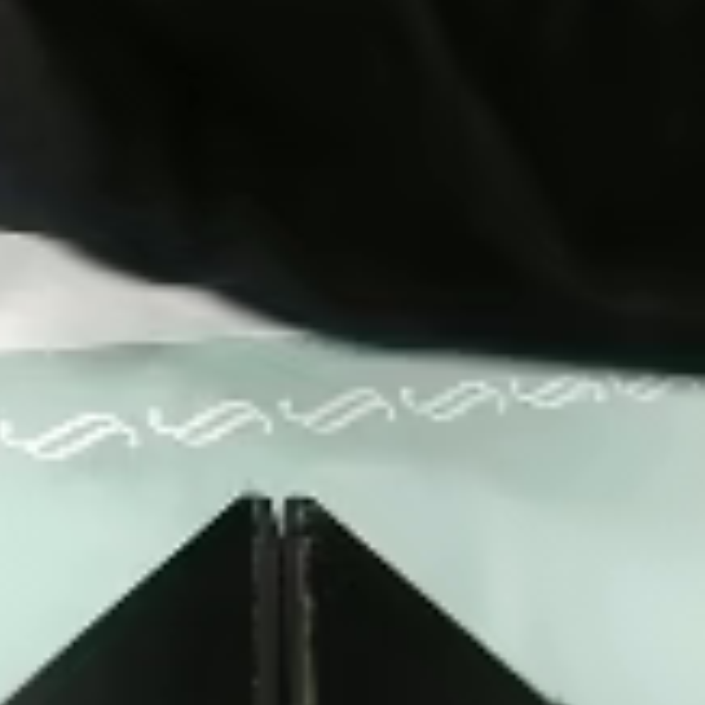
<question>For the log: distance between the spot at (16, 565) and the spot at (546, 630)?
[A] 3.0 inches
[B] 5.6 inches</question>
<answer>[B] 5.6 inches</answer>
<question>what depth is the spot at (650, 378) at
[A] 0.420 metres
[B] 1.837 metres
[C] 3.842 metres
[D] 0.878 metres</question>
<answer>[A] 0.420 metres</answer>
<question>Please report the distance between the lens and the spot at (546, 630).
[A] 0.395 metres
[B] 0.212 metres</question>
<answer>[A] 0.395 metres</answer>
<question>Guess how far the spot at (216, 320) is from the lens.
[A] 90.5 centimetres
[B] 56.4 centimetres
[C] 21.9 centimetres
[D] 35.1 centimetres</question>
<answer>[D] 35.1 centimetres</answer>
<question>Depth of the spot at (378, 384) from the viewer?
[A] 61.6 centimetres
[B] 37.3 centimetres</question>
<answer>[B] 37.3 centimetres</answer>
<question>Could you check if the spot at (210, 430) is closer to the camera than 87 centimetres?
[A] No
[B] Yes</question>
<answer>[B] Yes</answer>
